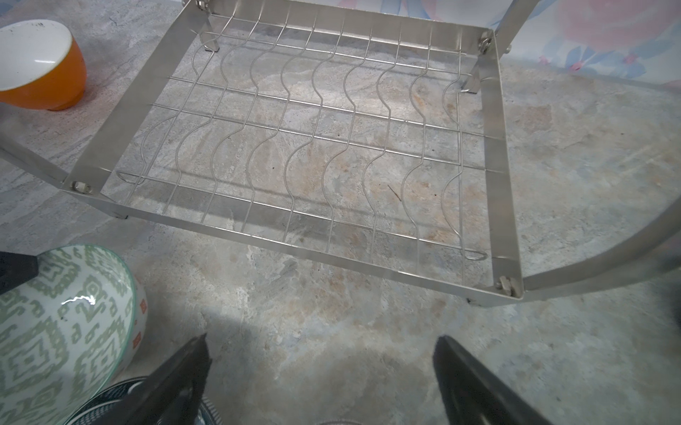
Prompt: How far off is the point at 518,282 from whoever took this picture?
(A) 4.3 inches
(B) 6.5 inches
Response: B

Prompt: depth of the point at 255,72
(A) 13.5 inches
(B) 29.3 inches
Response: A

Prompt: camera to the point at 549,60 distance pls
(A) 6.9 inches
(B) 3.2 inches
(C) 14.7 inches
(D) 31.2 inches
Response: C

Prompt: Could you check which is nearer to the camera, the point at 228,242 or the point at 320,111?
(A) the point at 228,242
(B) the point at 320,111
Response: A

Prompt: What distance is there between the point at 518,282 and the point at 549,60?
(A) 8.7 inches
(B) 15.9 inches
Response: B

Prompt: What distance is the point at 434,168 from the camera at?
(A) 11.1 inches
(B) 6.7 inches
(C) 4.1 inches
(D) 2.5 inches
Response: A

